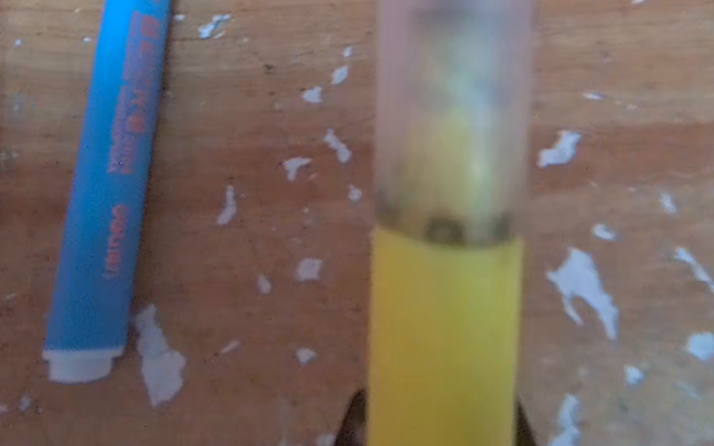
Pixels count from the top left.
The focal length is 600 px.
How far does the camera sit from pixel 600,29 (cm)? A rough figure will do.

Roughly 14cm

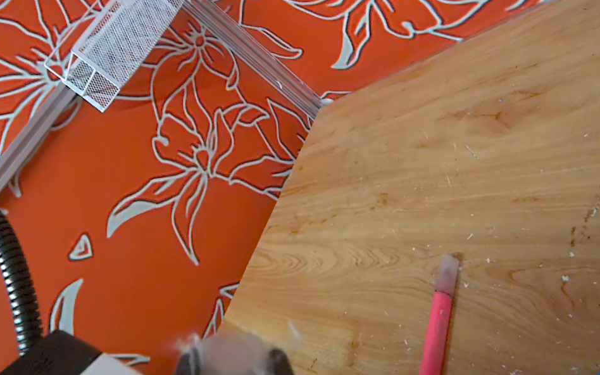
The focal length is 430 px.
How far does the camera sit from pixel 14,86 (cm)? A rough figure will do.

Roughly 62cm

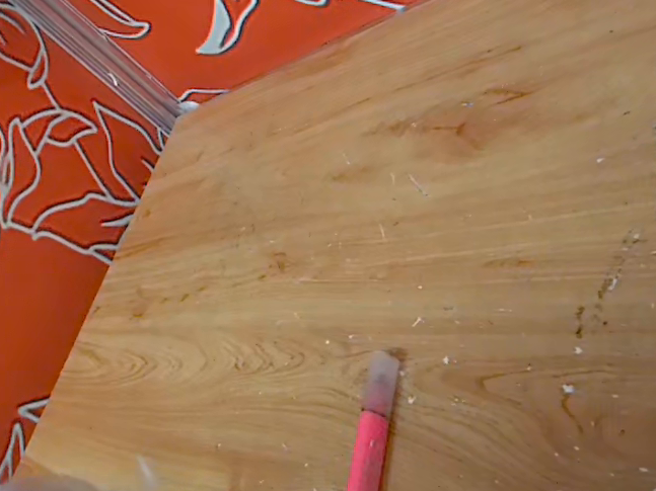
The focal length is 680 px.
How far does the camera sit from pixel 552,333 (cm)? A rough figure will do.

Roughly 42cm

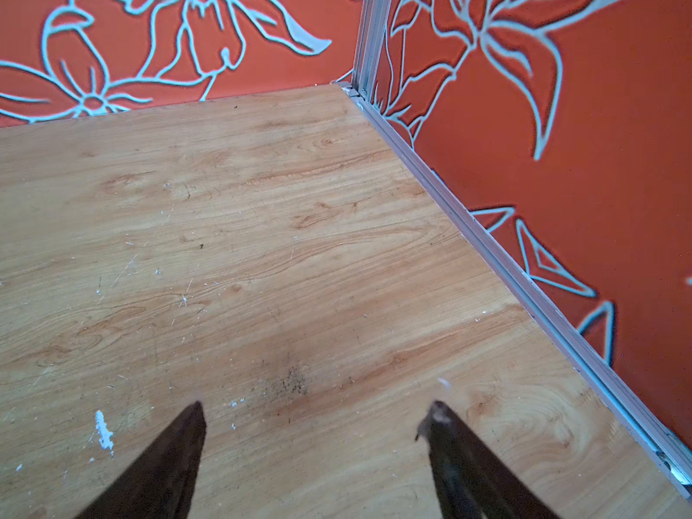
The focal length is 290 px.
How far does the camera sit from pixel 257,181 (cm)? A rough figure will do.

Roughly 36cm

